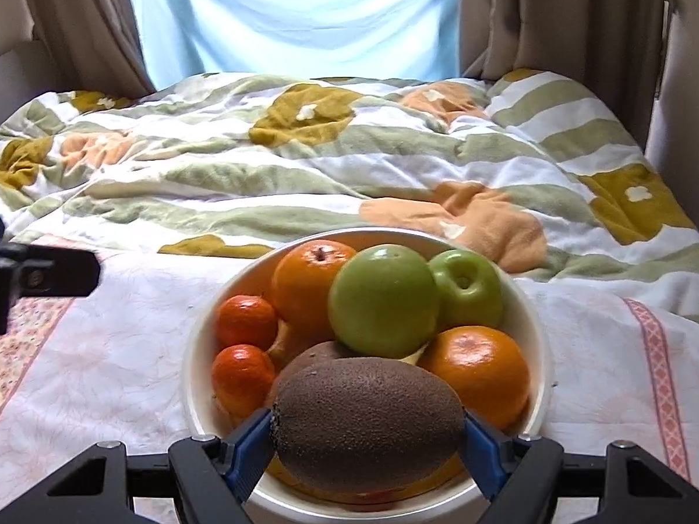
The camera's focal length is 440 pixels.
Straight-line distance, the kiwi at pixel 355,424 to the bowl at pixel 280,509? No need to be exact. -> The distance is about 0.08 metres.
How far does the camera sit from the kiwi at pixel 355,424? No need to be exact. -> Maybe 0.12 metres.
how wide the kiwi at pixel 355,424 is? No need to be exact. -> About 0.06 metres across.
